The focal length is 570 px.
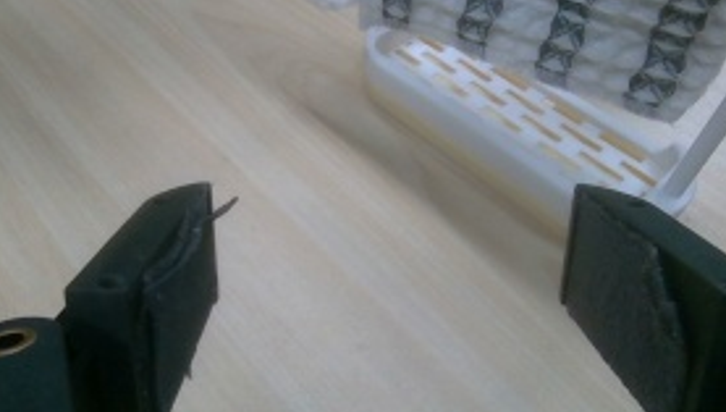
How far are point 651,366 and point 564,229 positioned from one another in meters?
0.17

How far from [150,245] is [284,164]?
0.19 meters

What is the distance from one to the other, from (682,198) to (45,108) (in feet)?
0.96

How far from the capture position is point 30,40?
30.9 centimetres

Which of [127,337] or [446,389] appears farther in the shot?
[446,389]

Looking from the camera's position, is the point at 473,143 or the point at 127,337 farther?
the point at 473,143

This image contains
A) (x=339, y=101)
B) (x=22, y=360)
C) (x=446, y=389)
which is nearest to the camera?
(x=22, y=360)

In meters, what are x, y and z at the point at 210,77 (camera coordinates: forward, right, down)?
(0.297, -0.081, -0.068)

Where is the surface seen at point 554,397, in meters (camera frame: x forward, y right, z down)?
(0.205, 0.066, 0.067)

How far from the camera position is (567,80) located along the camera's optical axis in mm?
220

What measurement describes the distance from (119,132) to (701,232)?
0.882ft

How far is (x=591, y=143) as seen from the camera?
0.862 ft

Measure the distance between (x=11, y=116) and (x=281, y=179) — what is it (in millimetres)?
142

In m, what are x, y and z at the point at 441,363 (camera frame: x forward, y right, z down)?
(0.210, 0.028, 0.057)

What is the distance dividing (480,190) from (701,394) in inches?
7.47

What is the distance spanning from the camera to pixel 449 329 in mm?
218

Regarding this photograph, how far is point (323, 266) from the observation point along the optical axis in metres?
0.23

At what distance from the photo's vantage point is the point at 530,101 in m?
0.28

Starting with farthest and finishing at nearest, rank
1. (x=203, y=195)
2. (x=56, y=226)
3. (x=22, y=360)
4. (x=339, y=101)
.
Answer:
(x=339, y=101), (x=56, y=226), (x=203, y=195), (x=22, y=360)

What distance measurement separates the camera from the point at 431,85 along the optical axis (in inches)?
10.44

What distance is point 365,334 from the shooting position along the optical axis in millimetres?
215

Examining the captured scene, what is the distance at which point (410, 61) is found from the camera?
0.957 feet
